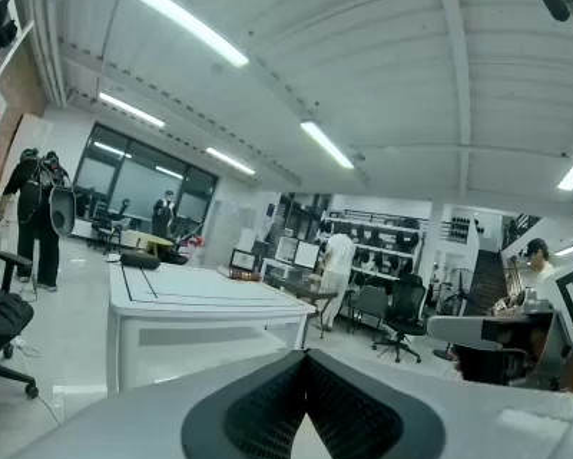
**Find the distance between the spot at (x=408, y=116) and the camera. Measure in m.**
2.20 m

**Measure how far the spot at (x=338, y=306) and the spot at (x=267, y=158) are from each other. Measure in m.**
3.51 m

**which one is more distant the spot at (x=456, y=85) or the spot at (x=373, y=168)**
the spot at (x=373, y=168)

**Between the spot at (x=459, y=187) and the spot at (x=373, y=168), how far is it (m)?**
1.56 m

